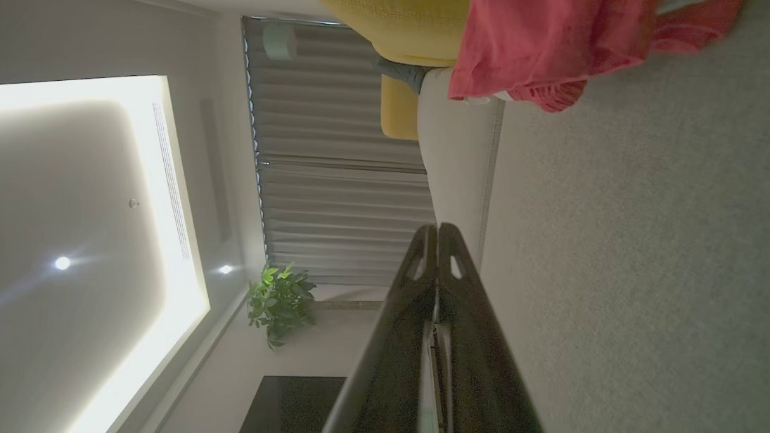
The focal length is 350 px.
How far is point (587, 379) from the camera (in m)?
0.205
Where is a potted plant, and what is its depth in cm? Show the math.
Position in the image: (279, 303)
Edges: (249, 321), (307, 281)
Span in the image = √((307 − 249)² + (321 − 281)²) = 70 px
True span ≈ 71.1 cm
Depth = focal length × true span ÷ span in the image = 350 × 71.1 ÷ 70 = 355.5 cm
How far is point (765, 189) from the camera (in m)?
0.112
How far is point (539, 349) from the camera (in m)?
0.265
